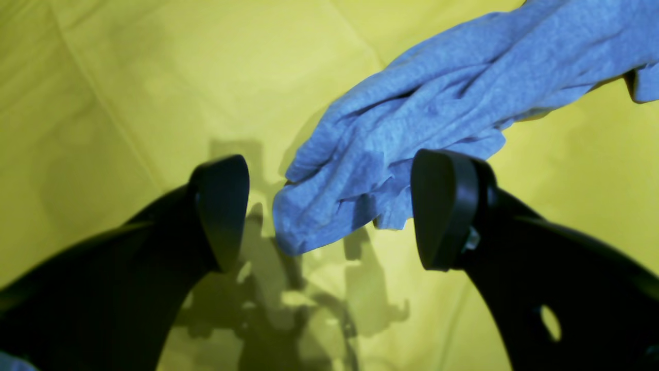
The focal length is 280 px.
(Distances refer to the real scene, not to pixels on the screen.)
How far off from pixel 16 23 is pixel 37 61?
4.6cm

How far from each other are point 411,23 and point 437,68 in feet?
0.304

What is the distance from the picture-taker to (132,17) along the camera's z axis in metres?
0.247

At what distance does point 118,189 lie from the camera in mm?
226

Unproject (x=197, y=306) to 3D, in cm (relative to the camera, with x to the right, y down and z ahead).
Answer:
(-11.0, 9.5, 22.3)

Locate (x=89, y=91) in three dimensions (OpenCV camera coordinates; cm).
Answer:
(-21.1, -8.4, 23.7)

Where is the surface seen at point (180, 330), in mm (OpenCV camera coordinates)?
(-123, 113, 221)

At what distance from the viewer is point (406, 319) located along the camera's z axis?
22.3 centimetres

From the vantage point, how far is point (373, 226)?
0.756 feet

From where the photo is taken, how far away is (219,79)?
24.3 centimetres

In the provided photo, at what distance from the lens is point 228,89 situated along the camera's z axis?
0.796ft

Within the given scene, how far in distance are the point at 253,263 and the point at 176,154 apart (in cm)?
11.1

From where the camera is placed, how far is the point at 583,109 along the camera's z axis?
26.2cm

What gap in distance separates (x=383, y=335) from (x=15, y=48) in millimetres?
405

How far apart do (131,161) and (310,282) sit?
0.179 m

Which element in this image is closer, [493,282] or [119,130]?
[493,282]

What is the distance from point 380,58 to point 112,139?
0.242m

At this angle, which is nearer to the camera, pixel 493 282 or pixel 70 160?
pixel 493 282

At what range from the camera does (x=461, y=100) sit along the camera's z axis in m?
0.196

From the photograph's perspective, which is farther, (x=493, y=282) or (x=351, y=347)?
(x=351, y=347)

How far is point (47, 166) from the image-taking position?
0.232 m
